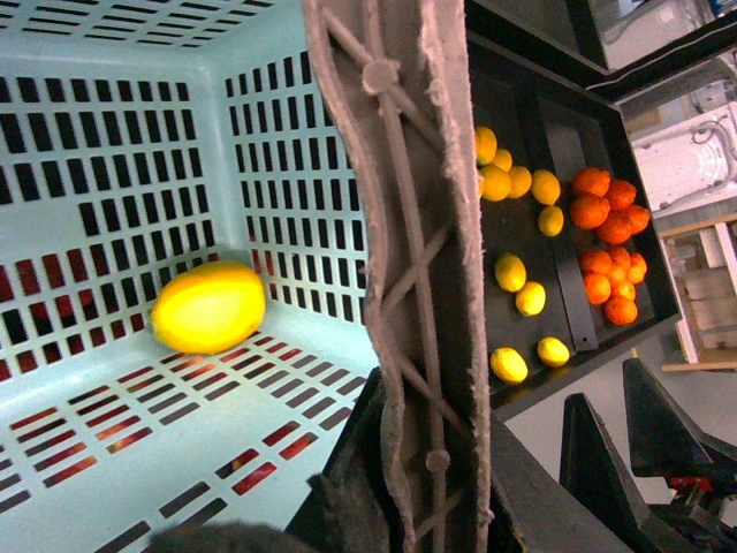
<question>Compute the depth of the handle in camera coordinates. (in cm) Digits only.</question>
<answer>6.8</answer>
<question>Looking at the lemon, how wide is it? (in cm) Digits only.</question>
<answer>7.8</answer>
